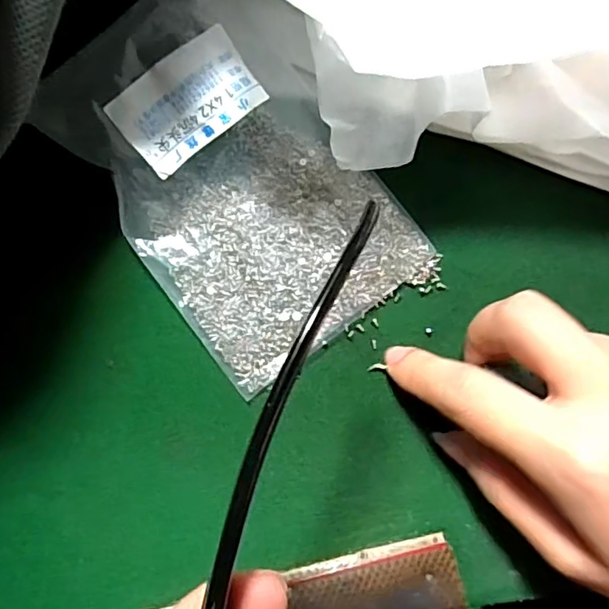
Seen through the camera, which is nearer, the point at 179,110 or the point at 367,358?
the point at 179,110

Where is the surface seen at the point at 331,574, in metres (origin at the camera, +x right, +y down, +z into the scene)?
(0.009, 0.099, 0.207)

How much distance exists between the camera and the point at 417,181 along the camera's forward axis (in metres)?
0.241

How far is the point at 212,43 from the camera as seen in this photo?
0.610ft

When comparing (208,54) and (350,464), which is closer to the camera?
(208,54)

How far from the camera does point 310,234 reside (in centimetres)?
20.8

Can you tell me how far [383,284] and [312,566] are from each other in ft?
0.355

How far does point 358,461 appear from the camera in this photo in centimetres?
21.7

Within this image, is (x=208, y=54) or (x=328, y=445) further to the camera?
(x=328, y=445)

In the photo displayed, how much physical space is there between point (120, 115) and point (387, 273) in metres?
0.111

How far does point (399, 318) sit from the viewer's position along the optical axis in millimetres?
220

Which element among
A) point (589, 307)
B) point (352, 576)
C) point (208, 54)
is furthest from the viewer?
point (589, 307)

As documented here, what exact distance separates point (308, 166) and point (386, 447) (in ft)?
0.365

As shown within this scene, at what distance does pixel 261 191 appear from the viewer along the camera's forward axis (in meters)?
0.211

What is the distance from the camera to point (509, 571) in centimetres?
21.7

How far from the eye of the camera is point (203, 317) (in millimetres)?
207

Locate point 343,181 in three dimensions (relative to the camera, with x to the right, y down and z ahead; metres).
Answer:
(0.015, -0.047, 0.212)

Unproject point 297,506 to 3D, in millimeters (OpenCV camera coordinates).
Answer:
(-3, 77, 215)

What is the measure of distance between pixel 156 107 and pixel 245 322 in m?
0.082

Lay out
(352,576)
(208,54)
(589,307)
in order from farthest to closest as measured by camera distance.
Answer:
(589,307) > (352,576) > (208,54)

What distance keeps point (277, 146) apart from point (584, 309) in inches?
5.48

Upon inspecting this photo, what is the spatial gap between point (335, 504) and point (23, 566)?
0.116 meters

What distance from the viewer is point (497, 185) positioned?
0.239 m
